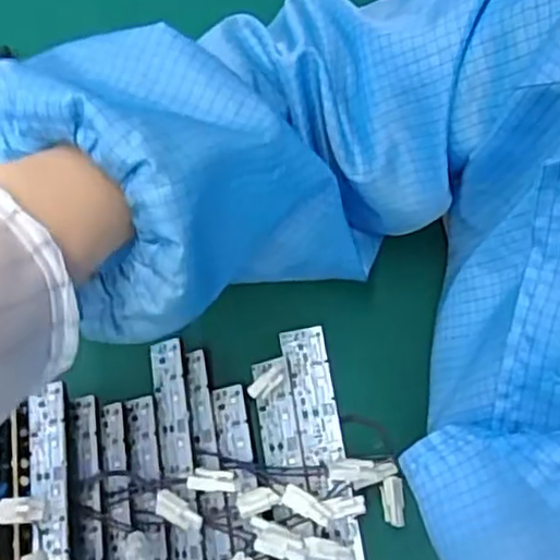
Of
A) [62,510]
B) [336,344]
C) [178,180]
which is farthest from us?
[336,344]

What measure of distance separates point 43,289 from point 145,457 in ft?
0.678

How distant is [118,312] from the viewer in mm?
279

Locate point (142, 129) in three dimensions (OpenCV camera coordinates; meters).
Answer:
(-0.044, -0.048, 0.241)

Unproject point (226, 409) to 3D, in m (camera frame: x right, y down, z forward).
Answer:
(-0.029, 0.070, 0.400)

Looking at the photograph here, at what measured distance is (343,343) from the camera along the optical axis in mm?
425

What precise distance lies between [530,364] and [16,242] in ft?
0.581

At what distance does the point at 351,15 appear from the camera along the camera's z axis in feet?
1.198

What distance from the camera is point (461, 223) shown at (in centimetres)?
39.3

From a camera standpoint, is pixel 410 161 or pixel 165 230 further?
pixel 410 161

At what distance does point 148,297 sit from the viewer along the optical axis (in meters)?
0.267

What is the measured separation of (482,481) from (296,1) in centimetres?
24.8

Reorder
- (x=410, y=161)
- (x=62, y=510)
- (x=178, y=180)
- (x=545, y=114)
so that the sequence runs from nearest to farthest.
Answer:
(x=178, y=180) → (x=545, y=114) → (x=410, y=161) → (x=62, y=510)

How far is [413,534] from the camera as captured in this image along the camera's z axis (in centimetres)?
38.5

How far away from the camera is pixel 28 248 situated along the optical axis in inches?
8.44

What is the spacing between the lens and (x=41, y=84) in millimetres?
256

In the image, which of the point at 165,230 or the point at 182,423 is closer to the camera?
the point at 165,230

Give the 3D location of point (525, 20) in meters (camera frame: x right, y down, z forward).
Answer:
(0.097, -0.102, 0.288)

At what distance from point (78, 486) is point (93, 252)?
0.635ft

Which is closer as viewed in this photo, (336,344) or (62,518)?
(62,518)

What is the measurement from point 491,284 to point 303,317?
0.122 meters

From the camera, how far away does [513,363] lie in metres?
0.266
